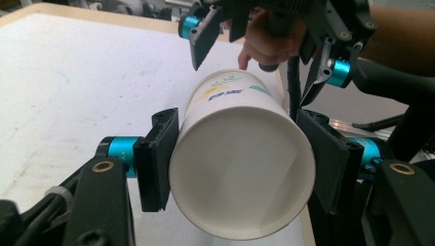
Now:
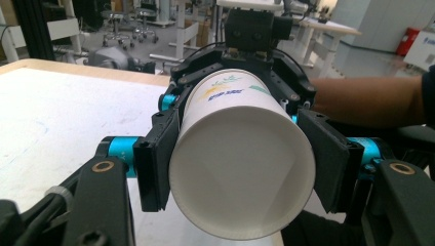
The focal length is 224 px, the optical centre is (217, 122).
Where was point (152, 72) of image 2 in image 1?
[168, 19]
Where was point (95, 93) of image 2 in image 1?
[113, 42]
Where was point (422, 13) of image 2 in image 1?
out of view
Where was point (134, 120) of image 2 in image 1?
[155, 72]
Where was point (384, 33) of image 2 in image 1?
out of view
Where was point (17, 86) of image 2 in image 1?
[34, 33]
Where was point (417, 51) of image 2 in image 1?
out of view
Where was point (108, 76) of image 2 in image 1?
[124, 23]
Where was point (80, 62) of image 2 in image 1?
[94, 7]
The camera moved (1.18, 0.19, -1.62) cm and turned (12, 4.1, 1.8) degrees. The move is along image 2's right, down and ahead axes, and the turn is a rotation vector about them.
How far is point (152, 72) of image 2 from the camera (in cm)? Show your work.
Match in image 1: (168, 19)
Lens distortion: small
Corrected for the turn = (168, 19) rotated by (-12, -4.1, -1.8) degrees = (153, 72)
Parallax in x = 153 - 152 = 1 px, too small to triangulate
Estimated depth ≈ 189.4 cm
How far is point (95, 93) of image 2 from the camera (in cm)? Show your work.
Match in image 1: (113, 42)
Lens distortion: small
Corrected for the turn = (113, 42) rotated by (-12, -4.1, -1.8) degrees = (97, 93)
Parallax in x = 97 - 95 = 2 px, too small to triangulate
Estimated depth ≈ 43.0 cm
